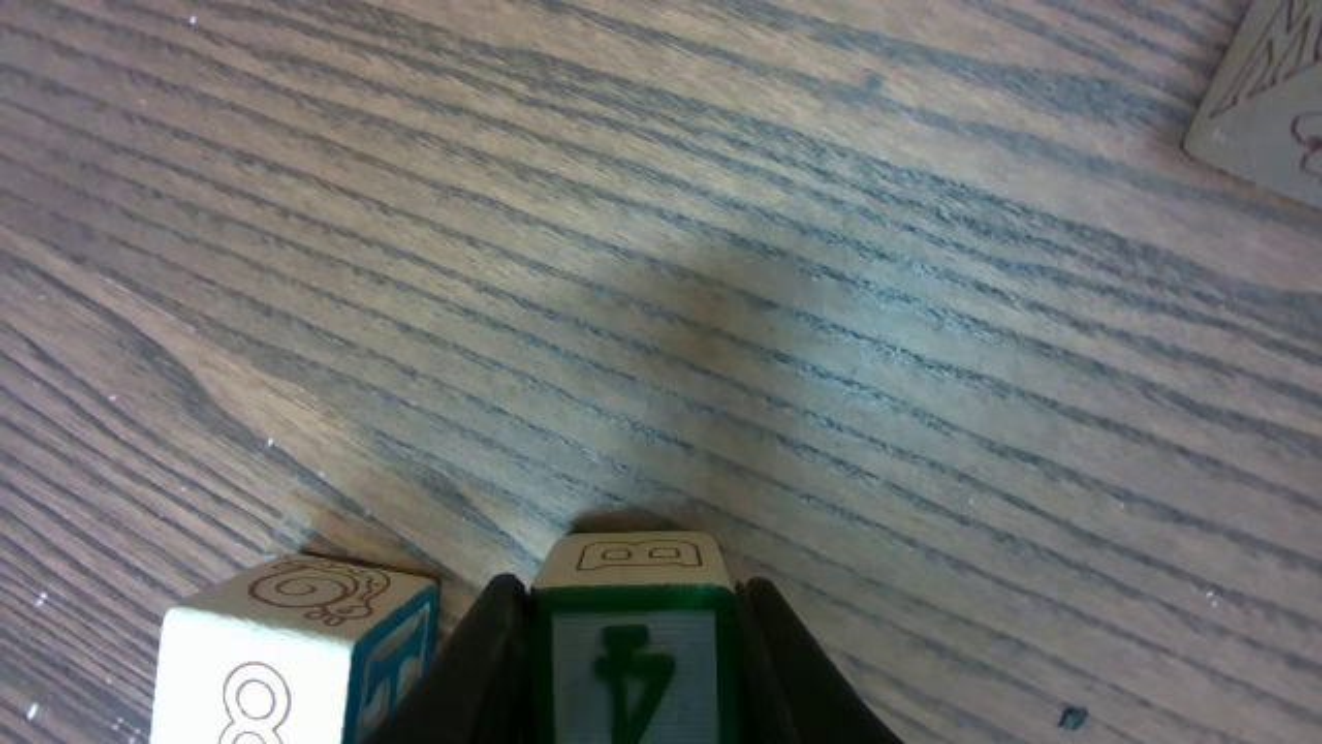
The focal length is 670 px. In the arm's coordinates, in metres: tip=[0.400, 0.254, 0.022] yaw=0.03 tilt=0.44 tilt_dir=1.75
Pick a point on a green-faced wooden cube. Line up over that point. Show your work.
Green-faced wooden cube: at (635, 683)
Spot straight below the gripper: (653, 615)
Gap right in the picture ≈ -0.001 m
Gap up in the picture ≈ -0.004 m
Picture right, in the arm's axes = (cos(yaw), sin(yaw)) = (cos(0.03), sin(0.03)) = (1.000, 0.030)
Picture up, in the arm's axes = (-sin(yaw), cos(yaw)) = (-0.030, 1.000)
Move = gap right × picture right + gap up × picture up = -0.001 × (1.000, 0.030) + (-0.004) × (-0.030, 1.000) = (-0.001, -0.004) m
Goal = tip + move = (0.400, 0.254) + (-0.001, -0.004) = (0.399, 0.250) m
Length of the move = √((-0.001)² + (-0.004)²) = 0.004 m
Lined up to begin with (within 0.02 m)? 0.004 < 0.02, so yes
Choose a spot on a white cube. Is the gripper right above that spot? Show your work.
White cube: at (300, 643)
Spot straight below the gripper: (653, 615)
Gap right in the picture ≈ -0.052 m
Gap up in the picture ≈ -0.005 m
Picture right, in the arm's axes = (cos(yaw), sin(yaw)) = (cos(0.03), sin(0.03)) = (1.000, 0.030)
Picture up, in the arm's axes = (-sin(yaw), cos(yaw)) = (-0.030, 1.000)
Move = gap right × picture right + gap up × picture up = -0.052 × (1.000, 0.030) + (-0.005) × (-0.030, 1.000) = (-0.052, -0.007) m
Goal = tip + move = (0.400, 0.254) + (-0.052, -0.007) = (0.348, 0.247) m
Length of the move = √((-0.052)² + (-0.007)²) = 0.052 m
Lined up (within 0.02 m)? 0.052 ≥ 0.02, so no
